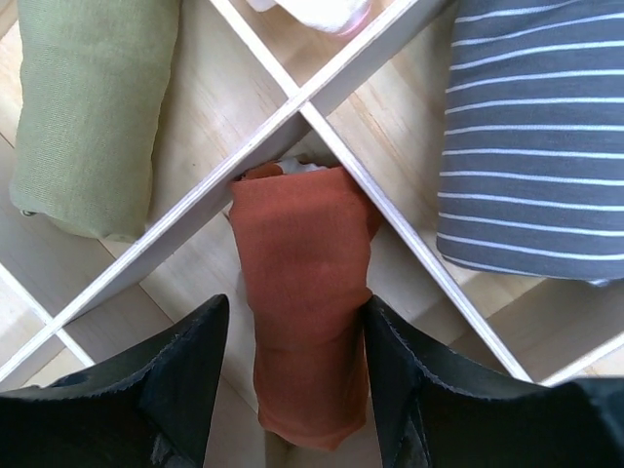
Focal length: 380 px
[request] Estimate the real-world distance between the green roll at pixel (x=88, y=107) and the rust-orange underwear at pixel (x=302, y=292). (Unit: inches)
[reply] Around 3.3 inches
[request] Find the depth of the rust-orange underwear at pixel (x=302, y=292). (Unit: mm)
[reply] Around 120 millimetres
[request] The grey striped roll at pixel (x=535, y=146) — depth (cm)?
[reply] Around 9.9 centimetres
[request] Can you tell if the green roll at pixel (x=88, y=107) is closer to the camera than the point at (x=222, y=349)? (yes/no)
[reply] Yes
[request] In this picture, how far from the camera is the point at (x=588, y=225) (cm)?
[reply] Around 9.7 centimetres
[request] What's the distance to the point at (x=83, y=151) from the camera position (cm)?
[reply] Around 11.2 centimetres
